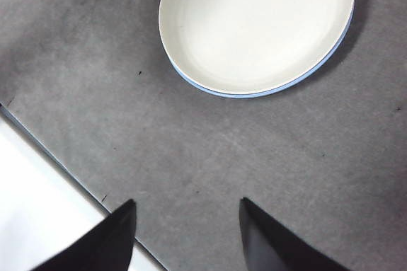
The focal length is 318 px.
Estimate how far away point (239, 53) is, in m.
0.35
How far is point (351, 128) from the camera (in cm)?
29.6
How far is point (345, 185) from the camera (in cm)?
28.7
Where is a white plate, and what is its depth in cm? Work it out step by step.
Position in the image: (258, 23)
Endpoints: (159, 31), (347, 31)
Apparent size = 347 − 159 = 188 px
Real size ≈ 19.5 cm
Distance = focal length × real size ÷ apparent size = 318 × 19.5 ÷ 188 = 33.0 cm
